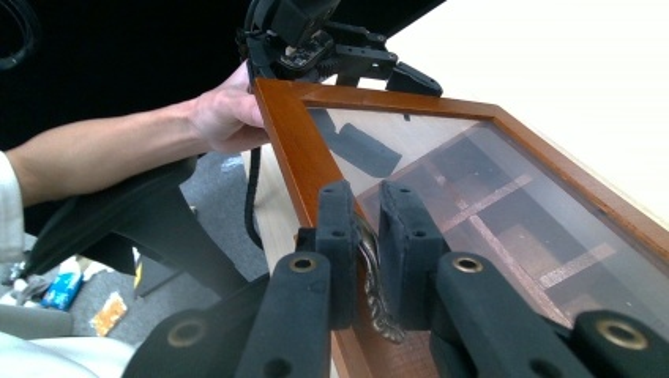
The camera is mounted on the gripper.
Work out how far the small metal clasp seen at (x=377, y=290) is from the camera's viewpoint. Estimated at 10 cm.
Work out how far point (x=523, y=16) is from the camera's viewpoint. Estimated at 41 cm.
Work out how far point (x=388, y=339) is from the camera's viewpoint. Estimated at 9 cm.
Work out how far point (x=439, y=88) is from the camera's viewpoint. Estimated at 26 cm.
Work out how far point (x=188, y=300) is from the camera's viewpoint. Estimated at 166 cm.
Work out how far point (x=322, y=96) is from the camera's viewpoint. Estimated at 22 cm.
